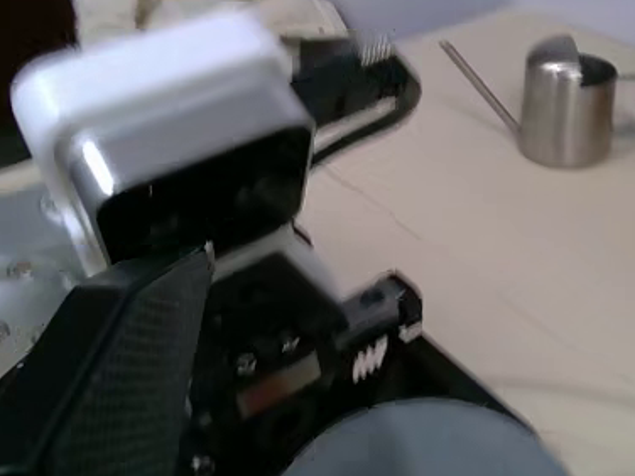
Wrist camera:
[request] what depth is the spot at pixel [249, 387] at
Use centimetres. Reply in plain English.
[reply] It's about 14.3 centimeters away.
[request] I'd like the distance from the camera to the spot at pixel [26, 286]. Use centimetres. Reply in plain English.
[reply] Depth: 18.8 centimeters.
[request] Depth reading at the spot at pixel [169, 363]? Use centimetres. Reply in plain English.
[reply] 8.7 centimeters from the camera.
